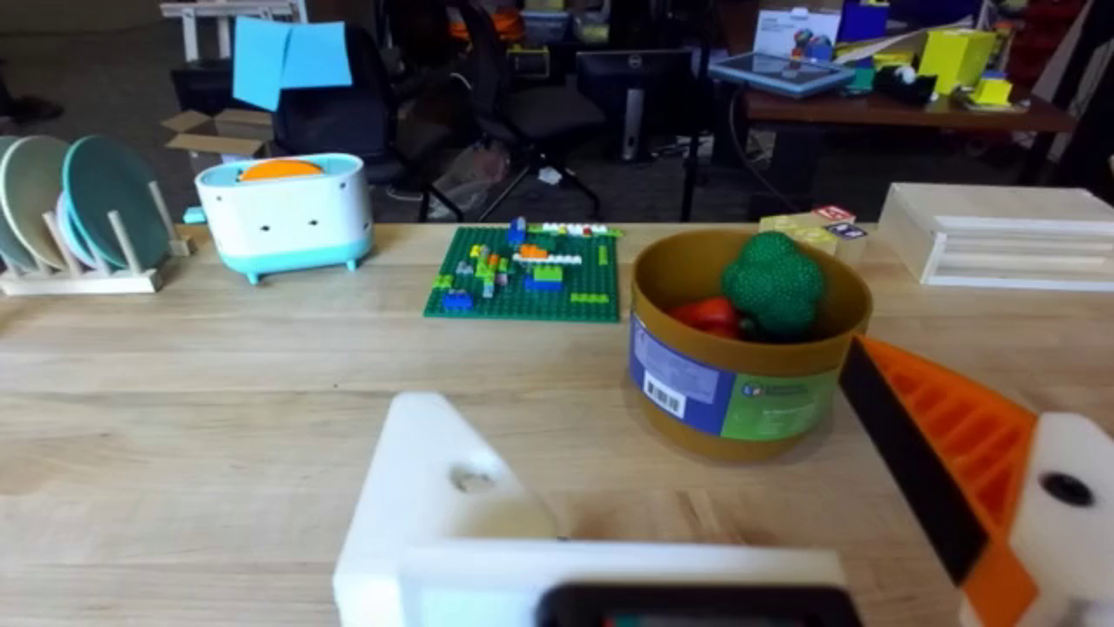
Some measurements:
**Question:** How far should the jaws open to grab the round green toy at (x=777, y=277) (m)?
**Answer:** Approximately 0.06 m.

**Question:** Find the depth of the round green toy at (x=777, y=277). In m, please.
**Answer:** Maybe 0.39 m.

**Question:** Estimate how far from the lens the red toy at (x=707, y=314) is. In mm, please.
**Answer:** That's 413 mm.

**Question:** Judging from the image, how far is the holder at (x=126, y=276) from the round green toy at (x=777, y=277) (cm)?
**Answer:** approx 52 cm

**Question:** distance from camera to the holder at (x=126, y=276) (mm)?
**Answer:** 539 mm or so.

